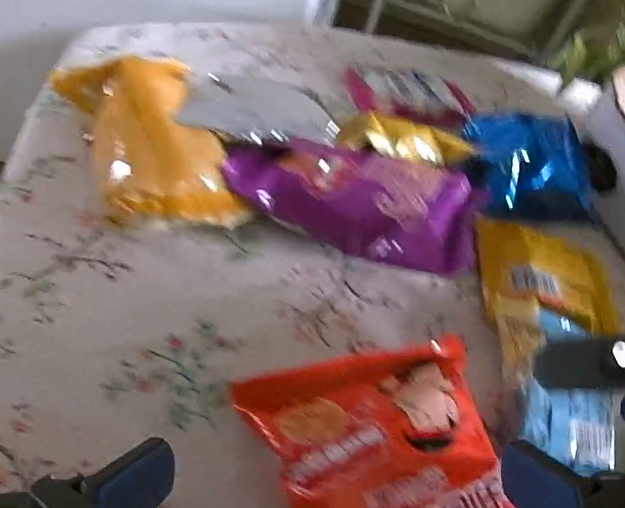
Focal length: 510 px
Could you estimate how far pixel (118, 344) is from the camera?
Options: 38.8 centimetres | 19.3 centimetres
19.3 centimetres
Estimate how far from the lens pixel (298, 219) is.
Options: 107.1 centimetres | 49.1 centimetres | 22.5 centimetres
22.5 centimetres
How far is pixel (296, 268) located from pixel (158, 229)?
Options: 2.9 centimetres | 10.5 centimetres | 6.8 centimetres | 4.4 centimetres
6.8 centimetres
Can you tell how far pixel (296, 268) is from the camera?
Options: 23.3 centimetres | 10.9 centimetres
23.3 centimetres
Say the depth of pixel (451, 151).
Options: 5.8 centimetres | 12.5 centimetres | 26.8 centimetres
26.8 centimetres
